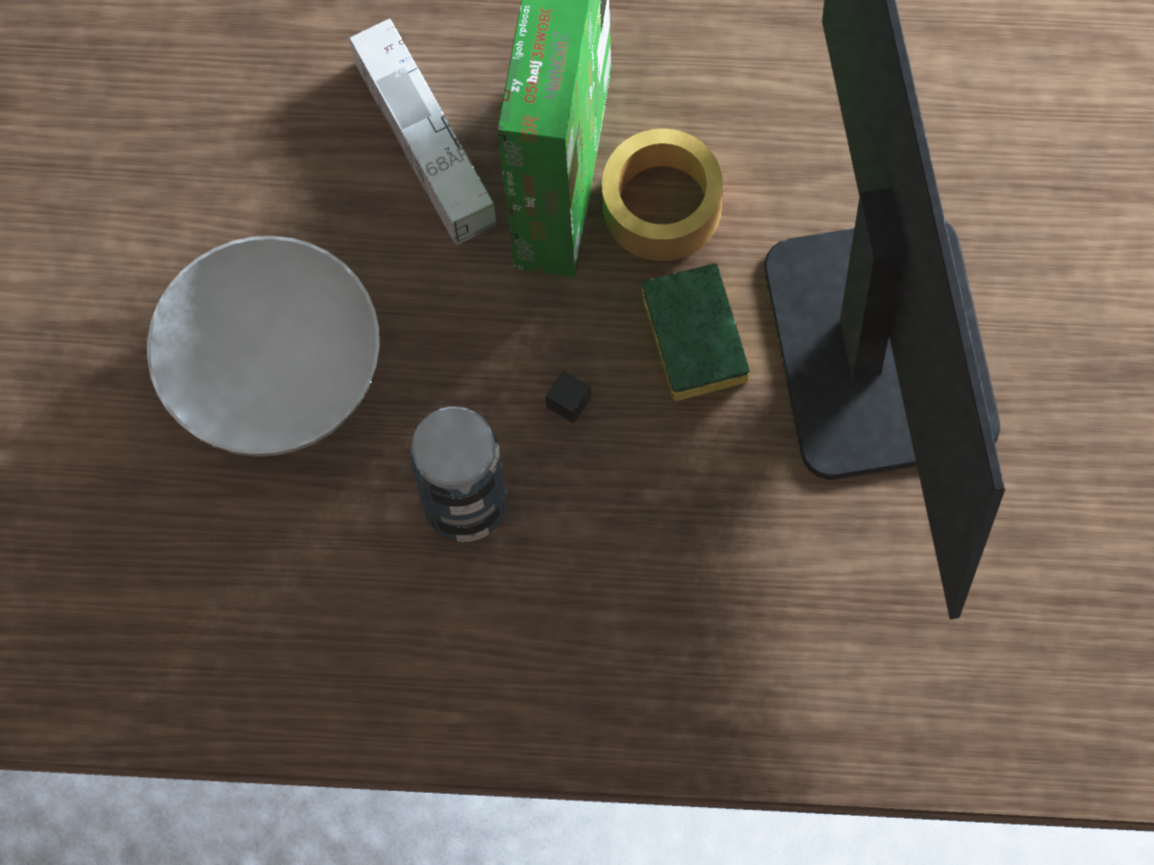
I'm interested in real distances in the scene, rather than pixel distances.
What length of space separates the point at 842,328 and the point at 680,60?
0.296 meters

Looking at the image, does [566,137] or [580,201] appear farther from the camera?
[580,201]

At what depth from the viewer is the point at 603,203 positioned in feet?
8.344

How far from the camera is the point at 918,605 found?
2448mm

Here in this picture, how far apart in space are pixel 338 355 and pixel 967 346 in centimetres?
65.8

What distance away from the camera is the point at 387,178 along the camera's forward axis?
258.7 centimetres

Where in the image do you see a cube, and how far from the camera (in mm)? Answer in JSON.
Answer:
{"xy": [568, 397], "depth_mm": 2487}

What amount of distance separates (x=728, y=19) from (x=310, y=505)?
1.891 feet

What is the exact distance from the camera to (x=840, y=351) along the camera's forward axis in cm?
251.2

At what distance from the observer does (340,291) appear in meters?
2.516

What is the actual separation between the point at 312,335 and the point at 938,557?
1.887ft

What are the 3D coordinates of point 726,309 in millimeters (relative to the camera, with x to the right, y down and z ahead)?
(127, -104, 2509)

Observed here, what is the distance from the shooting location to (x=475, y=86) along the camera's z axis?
2614mm

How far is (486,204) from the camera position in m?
2.522

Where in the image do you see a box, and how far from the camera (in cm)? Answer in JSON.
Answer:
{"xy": [423, 132], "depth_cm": 254.6}

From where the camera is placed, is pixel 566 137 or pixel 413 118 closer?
pixel 566 137

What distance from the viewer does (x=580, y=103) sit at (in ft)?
7.756

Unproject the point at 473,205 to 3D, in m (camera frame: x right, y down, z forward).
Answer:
(-0.088, -0.194, 2.522)
